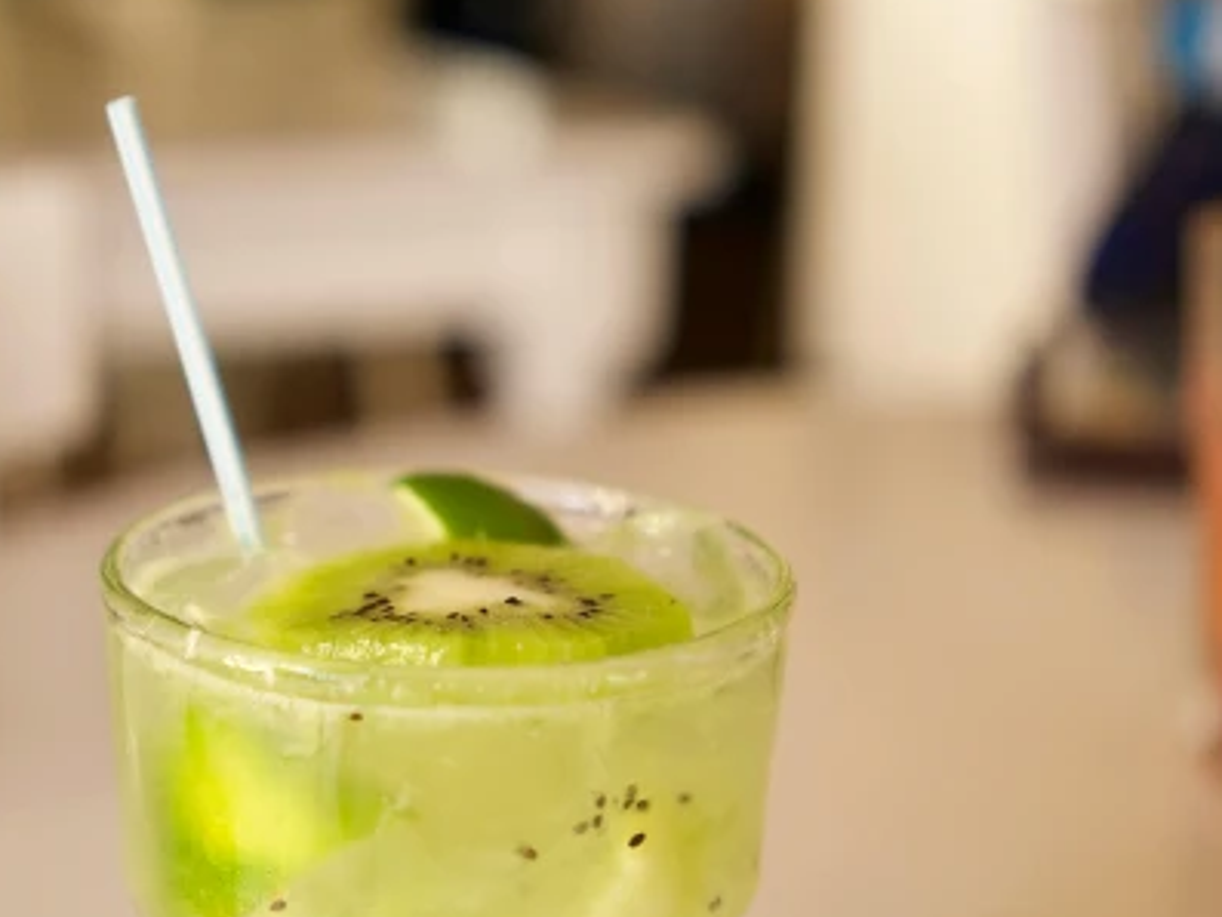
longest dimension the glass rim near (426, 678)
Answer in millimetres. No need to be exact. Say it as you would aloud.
Eighty millimetres.
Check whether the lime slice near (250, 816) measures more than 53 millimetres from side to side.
No.
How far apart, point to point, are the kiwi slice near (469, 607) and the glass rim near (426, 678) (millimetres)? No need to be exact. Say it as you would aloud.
Twenty-two millimetres.
